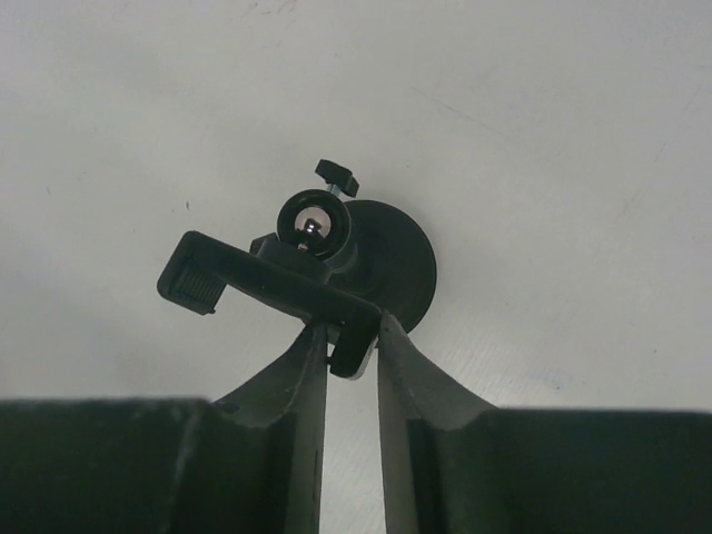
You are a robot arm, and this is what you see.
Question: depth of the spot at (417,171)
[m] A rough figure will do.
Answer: 0.34 m.

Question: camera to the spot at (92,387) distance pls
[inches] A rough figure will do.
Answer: 14 in.

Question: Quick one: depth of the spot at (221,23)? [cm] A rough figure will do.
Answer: 37 cm.

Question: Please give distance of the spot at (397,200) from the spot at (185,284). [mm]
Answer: 219 mm.

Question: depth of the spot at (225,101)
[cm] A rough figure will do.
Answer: 36 cm.

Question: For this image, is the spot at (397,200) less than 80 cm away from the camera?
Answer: Yep.

